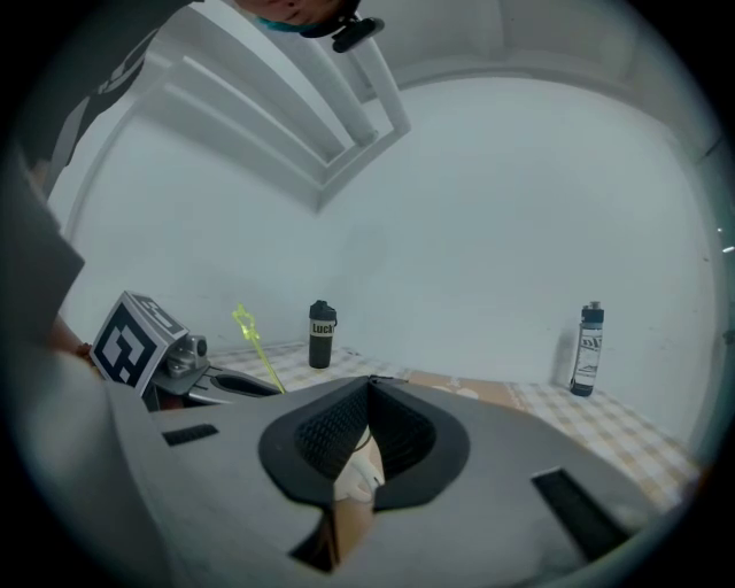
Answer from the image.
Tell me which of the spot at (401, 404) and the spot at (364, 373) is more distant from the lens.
The spot at (364, 373)

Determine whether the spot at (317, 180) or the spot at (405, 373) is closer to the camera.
The spot at (405, 373)

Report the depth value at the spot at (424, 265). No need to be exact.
0.60m

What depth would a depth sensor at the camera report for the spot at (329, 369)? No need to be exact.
0.52m

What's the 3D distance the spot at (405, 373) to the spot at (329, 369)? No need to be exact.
0.25m

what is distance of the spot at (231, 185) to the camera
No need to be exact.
0.50m

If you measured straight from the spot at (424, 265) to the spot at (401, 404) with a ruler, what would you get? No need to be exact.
0.58m

